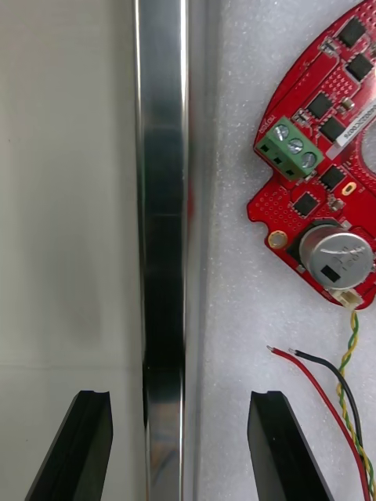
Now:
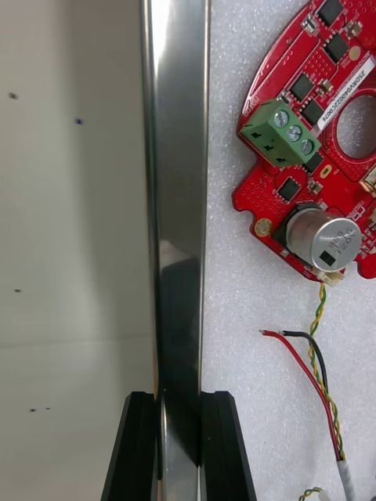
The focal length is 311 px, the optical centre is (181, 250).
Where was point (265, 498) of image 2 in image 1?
out of view
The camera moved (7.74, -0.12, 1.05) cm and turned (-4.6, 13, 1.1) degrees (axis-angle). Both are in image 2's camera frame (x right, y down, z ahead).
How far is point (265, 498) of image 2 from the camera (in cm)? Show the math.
Match in image 1: out of view, so can't triangulate
Depth by eye ≈ 22.1 cm
